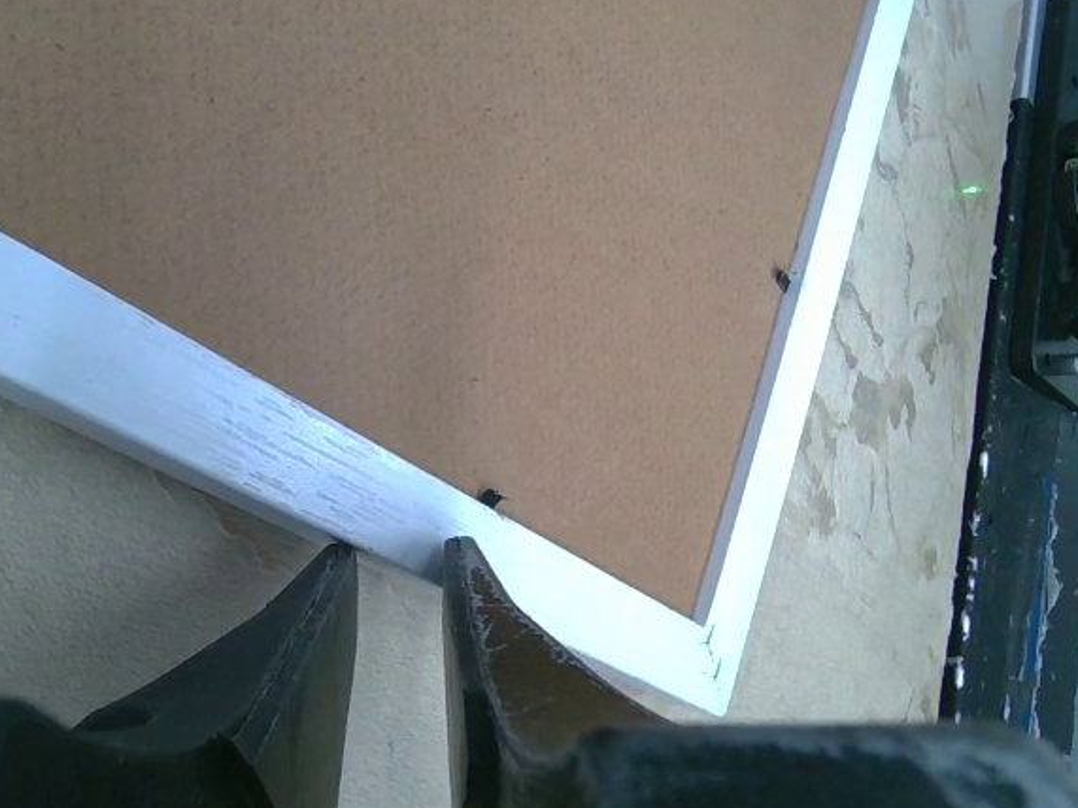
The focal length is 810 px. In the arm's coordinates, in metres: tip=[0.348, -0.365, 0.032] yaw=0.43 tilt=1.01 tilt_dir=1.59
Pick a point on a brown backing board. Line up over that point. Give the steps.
Brown backing board: at (427, 174)
Spot straight below the gripper: (356, 548)
Offset right in the image ≈ 0.015 m
Offset up in the image ≈ 0.079 m
Image right, in the arm's axes = (cos(yaw), sin(yaw)) = (cos(0.43), sin(0.43)) = (0.909, 0.417)
Image up, in the arm's axes = (-sin(yaw), cos(yaw)) = (-0.417, 0.909)
Move = offset right × image right + offset up × image up = 0.015 × (0.909, 0.417) + 0.079 × (-0.417, 0.909) = (-0.019, 0.078) m
Target = tip + move = (0.348, -0.365) + (-0.019, 0.078) = (0.329, -0.287) m
Distance to move = √((-0.019)² + 0.078²) = 0.080 m
Already lined up (within 0.02 m)? 0.080 ≥ 0.02, so no
